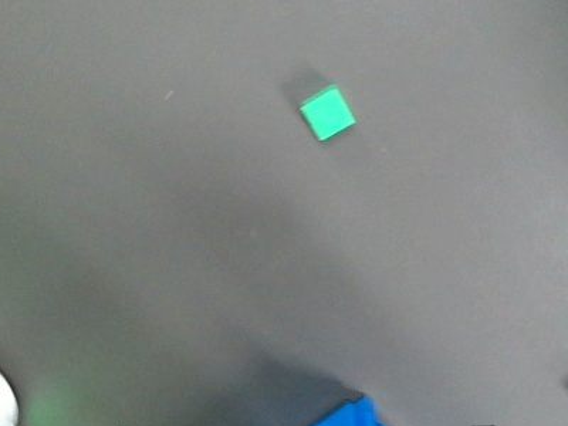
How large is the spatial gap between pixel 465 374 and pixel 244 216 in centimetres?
32.7

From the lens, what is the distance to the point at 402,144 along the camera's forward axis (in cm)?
54.7

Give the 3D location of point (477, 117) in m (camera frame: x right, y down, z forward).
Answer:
(0.191, -0.094, 0.532)

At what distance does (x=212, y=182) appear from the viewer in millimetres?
574

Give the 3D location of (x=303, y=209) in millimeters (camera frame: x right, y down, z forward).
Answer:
(21, -3, 577)

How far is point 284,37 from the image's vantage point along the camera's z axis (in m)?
0.521

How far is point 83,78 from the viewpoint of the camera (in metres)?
0.546

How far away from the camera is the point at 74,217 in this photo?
1.954 feet

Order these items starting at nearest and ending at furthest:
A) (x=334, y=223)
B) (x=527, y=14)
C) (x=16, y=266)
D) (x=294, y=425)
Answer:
(x=527, y=14)
(x=334, y=223)
(x=16, y=266)
(x=294, y=425)

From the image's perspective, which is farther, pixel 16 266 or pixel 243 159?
pixel 16 266

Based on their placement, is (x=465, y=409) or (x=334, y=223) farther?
(x=465, y=409)

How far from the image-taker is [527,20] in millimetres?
499

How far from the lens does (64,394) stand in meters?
0.676

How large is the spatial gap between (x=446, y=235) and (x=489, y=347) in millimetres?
159

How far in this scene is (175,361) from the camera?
0.652 meters

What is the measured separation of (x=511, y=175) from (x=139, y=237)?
0.394 m

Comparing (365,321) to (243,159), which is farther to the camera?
(365,321)

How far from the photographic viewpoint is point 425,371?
639mm

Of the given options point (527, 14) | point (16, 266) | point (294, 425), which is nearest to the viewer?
point (527, 14)

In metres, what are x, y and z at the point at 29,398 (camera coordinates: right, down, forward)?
(-0.305, 0.224, 0.680)

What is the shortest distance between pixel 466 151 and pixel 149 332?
0.403 metres

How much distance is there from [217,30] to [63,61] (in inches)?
5.78

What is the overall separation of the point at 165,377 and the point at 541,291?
1.481 ft
